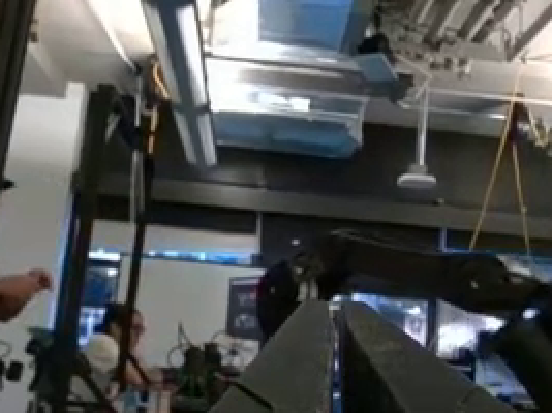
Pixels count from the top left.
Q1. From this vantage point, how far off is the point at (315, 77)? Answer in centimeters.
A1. 390.1 centimeters.

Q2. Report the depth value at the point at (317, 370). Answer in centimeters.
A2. 7.9 centimeters.

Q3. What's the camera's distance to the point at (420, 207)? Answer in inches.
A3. 187.4 inches.

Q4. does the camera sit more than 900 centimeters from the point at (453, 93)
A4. No.

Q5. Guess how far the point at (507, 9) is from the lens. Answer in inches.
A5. 128.5 inches.

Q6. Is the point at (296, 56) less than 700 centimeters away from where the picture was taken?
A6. Yes.

